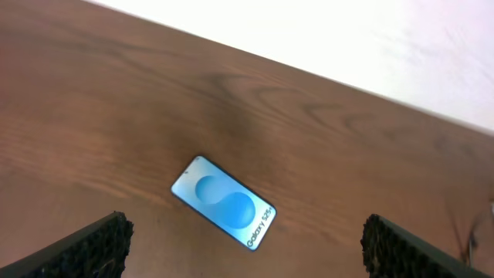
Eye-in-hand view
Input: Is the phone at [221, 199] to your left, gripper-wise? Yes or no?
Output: yes
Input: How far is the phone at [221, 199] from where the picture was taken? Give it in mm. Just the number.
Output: 386
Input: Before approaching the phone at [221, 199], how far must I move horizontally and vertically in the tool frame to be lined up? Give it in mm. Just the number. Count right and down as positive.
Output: (-41, 180)
